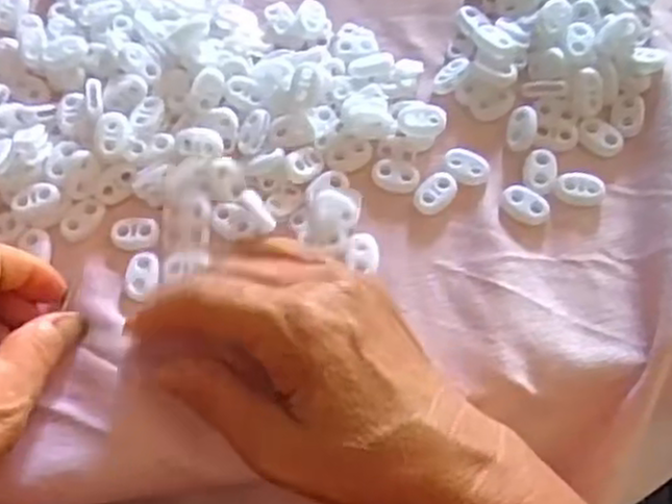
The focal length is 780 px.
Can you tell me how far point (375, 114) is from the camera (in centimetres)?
36.5

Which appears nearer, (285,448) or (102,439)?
(285,448)

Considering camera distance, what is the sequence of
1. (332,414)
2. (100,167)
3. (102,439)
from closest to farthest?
(332,414)
(102,439)
(100,167)

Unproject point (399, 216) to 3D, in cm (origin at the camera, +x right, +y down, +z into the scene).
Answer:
(2.9, -1.6, 35.8)

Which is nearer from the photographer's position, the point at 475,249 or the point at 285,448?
the point at 285,448

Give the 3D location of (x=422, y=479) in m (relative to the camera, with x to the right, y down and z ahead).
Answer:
(0.030, 0.079, 0.269)

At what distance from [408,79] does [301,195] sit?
7.8 cm

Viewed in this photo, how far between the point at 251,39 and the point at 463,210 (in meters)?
0.135

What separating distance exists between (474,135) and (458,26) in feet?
0.197

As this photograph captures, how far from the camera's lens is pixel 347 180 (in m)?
0.362

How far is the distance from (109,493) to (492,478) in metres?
0.156

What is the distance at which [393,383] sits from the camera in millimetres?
276

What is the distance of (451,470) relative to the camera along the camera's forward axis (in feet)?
0.890

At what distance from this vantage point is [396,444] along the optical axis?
0.881 ft

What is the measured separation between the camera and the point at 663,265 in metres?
0.331

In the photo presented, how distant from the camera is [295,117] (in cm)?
36.3

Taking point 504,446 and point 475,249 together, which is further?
point 475,249

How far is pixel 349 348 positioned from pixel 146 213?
5.43 inches

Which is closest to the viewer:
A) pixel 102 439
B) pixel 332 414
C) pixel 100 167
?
pixel 332 414

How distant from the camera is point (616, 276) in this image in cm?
34.2

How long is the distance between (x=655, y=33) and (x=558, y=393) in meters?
0.185

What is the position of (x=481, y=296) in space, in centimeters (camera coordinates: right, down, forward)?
(6.4, 1.9, 33.9)

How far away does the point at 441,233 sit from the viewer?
0.355m
